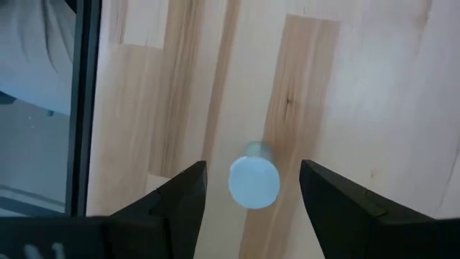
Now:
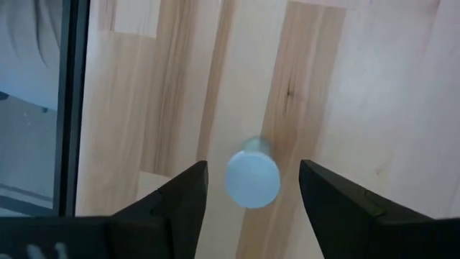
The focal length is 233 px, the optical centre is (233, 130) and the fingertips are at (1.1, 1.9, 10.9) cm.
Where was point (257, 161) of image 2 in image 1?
[258, 164]
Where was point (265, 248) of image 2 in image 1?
[266, 247]
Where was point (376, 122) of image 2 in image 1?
[371, 127]
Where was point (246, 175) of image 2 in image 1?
[248, 178]
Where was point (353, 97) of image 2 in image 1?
[349, 103]
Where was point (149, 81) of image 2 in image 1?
[156, 89]
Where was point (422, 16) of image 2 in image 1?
[410, 28]
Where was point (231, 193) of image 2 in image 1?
[233, 194]
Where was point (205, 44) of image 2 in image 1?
[210, 54]
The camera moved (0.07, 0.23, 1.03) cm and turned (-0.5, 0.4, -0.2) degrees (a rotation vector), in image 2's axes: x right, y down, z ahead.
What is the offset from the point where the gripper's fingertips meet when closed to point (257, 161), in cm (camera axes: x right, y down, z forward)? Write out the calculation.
Same point in image 1: (258, 164)
Lens distortion: small
With the camera's turn undone = (258, 164) rotated by (0.5, -0.4, 0.2) degrees = (256, 162)
Parallax in x = 256 - 257 = -1 px, too small to triangulate
Depth by eye ≈ 10.7 cm
Right of the camera = (x - centre x) * depth / focal length = (257 - 233) * 10.7 / 233 = 1.1 cm
Down from the camera = (y - centre y) * depth / focal length = (161 - 130) * 10.7 / 233 = 1.4 cm
Offset = (right, down, depth) - fingertips = (1.1, 1.4, 10.7) - (1.1, 1.9, 10.9) = (0.0, -0.5, -0.2) cm
Would closing now pinch that exact spot? yes
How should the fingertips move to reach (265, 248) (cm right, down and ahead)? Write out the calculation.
Same point in image 1: (266, 247)
Lens distortion: small
With the camera's turn undone = (266, 247) rotated by (0.5, -0.4, 0.2) degrees = (264, 244)
Parallax in y = 244 - 248 = -4 px, too small to triangulate
Depth by eye ≈ 17.5 cm
Right of the camera = (x - centre x) * depth / focal length = (265 - 233) * 17.5 / 233 = 2.4 cm
Down from the camera = (y - centre y) * depth / focal length = (248 - 130) * 17.5 / 233 = 8.9 cm
Offset = (right, down, depth) - fingertips = (2.4, 8.9, 17.5) - (1.1, 1.9, 10.9) = (1.3, 7.0, 6.6) cm
Would closing now pinch that exact spot? no
